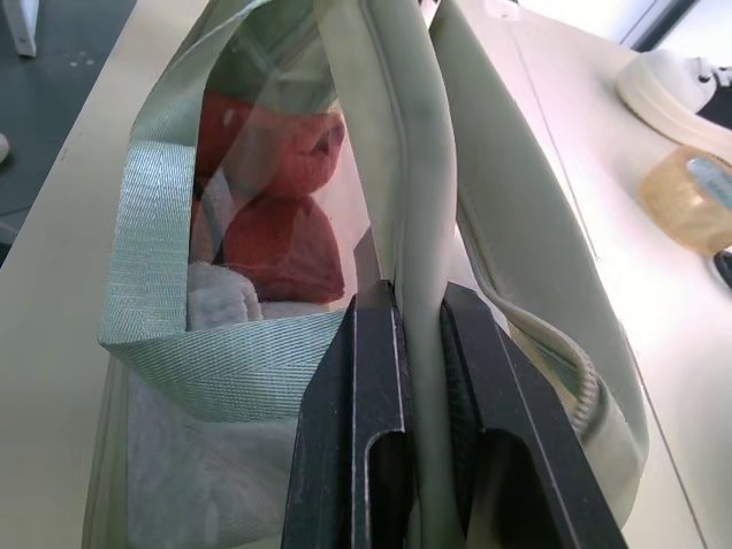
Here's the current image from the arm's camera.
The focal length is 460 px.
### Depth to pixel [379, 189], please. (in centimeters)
10 cm

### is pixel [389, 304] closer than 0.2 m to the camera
Yes

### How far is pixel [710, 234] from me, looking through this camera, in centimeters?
42 cm

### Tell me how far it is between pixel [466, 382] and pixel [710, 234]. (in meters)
0.47 m

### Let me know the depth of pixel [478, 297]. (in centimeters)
8 cm

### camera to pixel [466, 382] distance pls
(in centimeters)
6 cm

